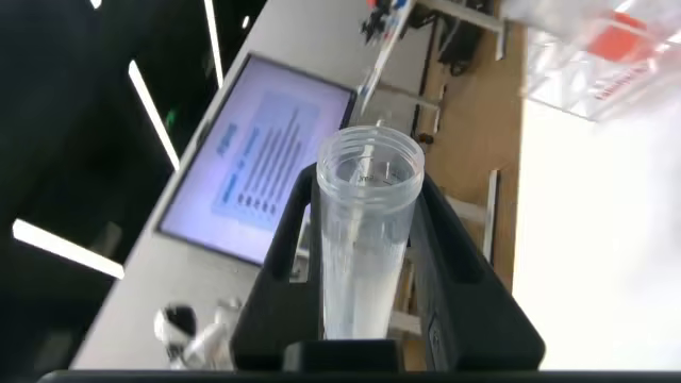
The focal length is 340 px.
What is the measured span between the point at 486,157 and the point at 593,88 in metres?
1.877

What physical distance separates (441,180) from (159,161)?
4279 mm

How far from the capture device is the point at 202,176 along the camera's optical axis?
2978mm

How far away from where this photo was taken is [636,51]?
249mm

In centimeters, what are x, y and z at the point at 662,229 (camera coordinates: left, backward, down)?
(-21.0, -21.8, 2.5)

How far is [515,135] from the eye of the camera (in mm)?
1796

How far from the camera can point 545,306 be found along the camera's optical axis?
28.9cm

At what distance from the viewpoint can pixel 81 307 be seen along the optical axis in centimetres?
442.5

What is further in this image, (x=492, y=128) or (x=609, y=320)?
(x=492, y=128)

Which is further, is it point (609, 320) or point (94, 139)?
point (94, 139)

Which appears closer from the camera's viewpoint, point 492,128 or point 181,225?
point 492,128

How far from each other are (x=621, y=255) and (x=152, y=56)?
17.174 ft

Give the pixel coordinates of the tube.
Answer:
[367, 245]

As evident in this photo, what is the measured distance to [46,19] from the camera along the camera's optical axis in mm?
3142

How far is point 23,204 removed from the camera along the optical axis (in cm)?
343.4

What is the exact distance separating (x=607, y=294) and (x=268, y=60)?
3679 mm

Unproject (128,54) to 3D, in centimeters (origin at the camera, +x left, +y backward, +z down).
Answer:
(247.9, -408.4, -162.6)

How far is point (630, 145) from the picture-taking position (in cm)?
26.0
